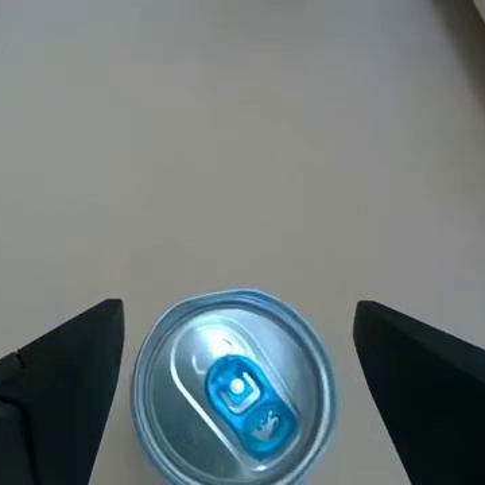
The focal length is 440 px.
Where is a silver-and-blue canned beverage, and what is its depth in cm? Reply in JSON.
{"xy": [236, 404], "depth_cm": 9.8}
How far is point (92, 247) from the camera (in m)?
0.267
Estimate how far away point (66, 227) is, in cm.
27.1
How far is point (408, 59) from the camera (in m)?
0.412
